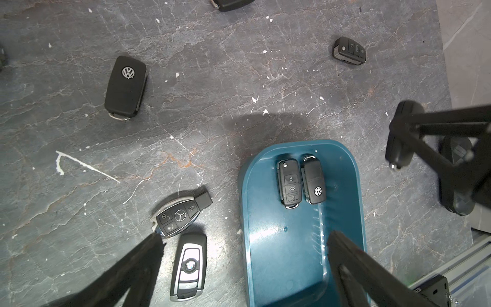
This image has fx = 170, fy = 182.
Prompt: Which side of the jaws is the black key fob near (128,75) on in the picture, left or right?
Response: left

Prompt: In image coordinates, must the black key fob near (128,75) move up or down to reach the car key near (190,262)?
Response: down

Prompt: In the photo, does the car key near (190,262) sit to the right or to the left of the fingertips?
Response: left

